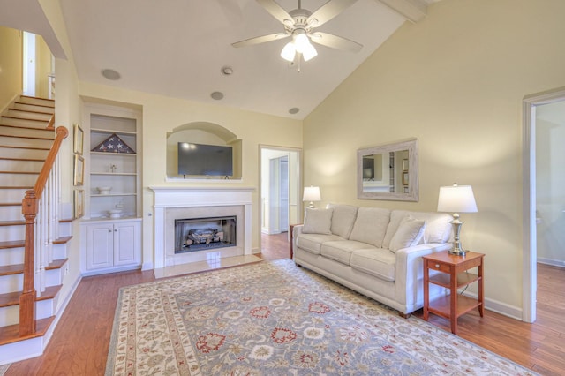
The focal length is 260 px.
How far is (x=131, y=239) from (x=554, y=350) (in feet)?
16.3

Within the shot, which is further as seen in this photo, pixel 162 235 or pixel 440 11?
pixel 162 235

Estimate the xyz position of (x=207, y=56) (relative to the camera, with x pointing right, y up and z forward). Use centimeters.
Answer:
(-107, 187, 364)

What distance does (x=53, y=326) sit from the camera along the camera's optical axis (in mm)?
2346

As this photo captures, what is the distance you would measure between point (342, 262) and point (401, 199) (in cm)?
129

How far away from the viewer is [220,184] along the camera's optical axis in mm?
4770

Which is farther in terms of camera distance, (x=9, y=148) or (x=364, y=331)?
(x=9, y=148)

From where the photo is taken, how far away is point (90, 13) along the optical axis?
2.87m

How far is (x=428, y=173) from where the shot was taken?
132 inches

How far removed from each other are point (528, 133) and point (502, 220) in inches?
34.9

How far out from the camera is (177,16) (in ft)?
9.96

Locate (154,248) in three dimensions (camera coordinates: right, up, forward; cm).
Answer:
(-208, -98, 417)

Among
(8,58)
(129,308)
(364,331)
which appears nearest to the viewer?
(364,331)

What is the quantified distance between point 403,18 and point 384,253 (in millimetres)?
3168

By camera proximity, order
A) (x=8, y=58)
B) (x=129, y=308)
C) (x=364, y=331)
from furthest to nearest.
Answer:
(x=8, y=58) → (x=129, y=308) → (x=364, y=331)

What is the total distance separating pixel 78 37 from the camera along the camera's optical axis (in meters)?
3.08

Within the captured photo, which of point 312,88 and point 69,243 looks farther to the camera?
point 312,88

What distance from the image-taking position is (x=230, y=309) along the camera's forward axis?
2.74 metres

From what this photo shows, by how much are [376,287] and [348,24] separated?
11.0ft

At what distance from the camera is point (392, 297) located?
2.65 m

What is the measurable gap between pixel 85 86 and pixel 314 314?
14.2 ft

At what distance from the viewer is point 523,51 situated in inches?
99.3

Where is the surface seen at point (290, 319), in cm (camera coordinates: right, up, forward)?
(7, -129, 252)
